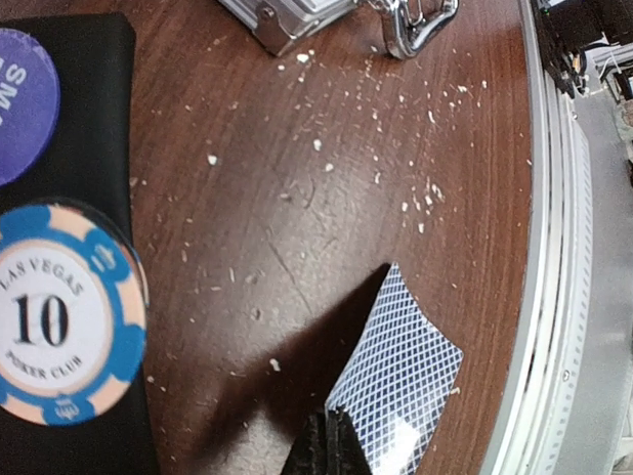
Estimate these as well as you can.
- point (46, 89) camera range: 7.0 cm
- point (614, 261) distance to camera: 33.8 cm
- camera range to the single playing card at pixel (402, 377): 12.2 cm
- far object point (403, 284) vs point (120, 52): point (403, 284)
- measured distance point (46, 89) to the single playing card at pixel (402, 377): 15.3 cm
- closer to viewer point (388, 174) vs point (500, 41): point (388, 174)
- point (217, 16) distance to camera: 11.4 cm
